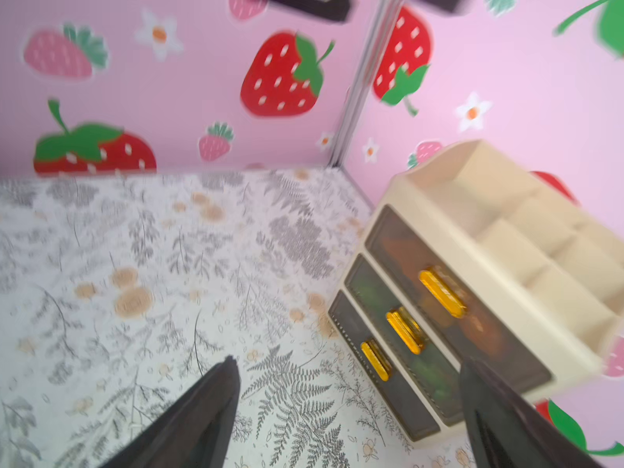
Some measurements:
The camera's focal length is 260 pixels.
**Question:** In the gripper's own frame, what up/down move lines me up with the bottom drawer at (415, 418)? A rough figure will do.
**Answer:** 25 centimetres down

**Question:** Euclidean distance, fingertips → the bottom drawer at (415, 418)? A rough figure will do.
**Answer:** 30 centimetres

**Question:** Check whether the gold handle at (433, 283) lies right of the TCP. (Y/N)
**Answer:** Y

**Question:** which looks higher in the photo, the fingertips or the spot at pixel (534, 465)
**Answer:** the fingertips

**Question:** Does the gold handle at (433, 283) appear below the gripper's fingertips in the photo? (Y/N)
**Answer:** N

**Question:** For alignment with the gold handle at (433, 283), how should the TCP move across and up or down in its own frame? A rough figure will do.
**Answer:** 8 centimetres right; 7 centimetres down

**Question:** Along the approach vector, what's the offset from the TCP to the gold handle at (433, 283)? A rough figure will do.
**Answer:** 15 centimetres

